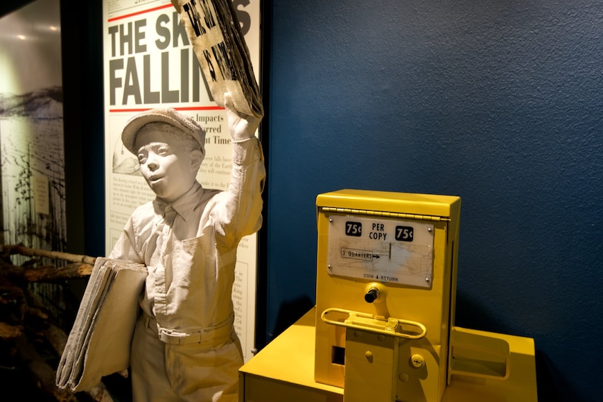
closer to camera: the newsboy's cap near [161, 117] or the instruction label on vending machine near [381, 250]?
The instruction label on vending machine
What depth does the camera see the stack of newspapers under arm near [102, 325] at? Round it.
1.6 meters
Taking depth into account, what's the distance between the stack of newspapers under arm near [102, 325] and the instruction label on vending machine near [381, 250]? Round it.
0.8 meters
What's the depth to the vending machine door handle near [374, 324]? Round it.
1.2 meters
